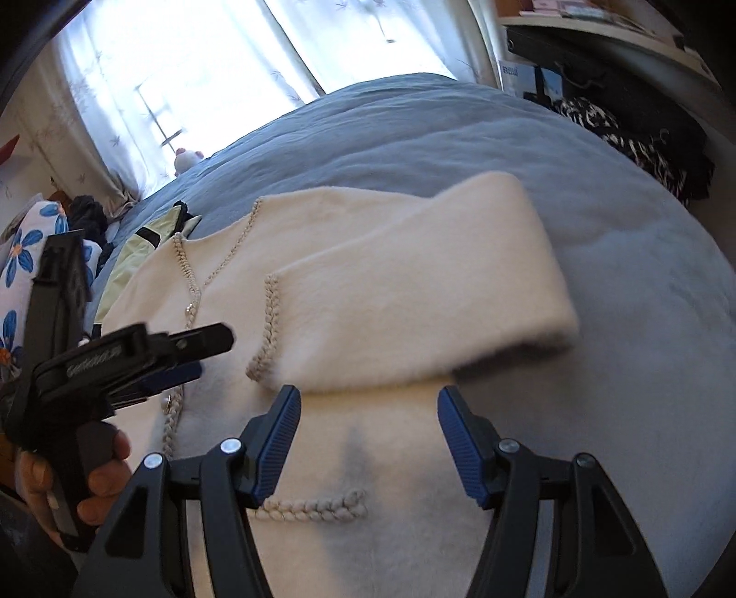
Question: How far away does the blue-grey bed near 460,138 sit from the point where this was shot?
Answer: 38.5 centimetres

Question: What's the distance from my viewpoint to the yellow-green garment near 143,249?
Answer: 48.7 centimetres

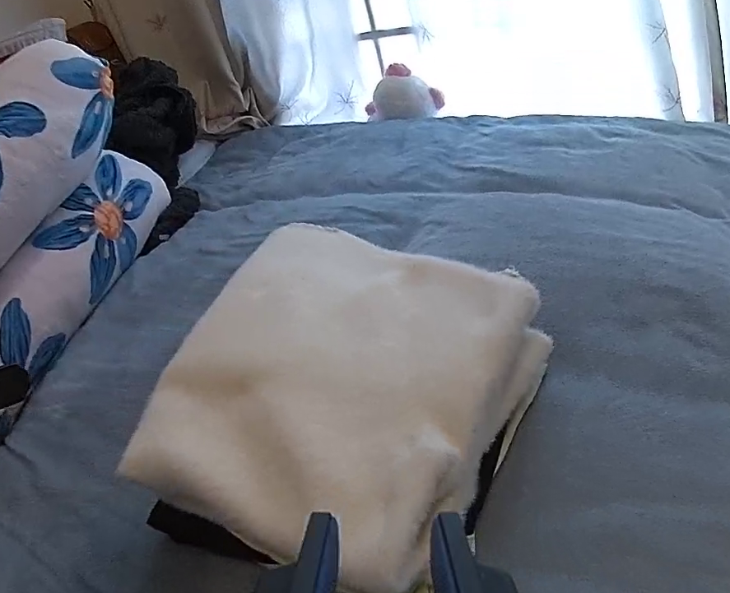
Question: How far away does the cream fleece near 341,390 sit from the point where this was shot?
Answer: 35.9 centimetres

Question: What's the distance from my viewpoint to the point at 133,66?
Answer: 97.9 centimetres

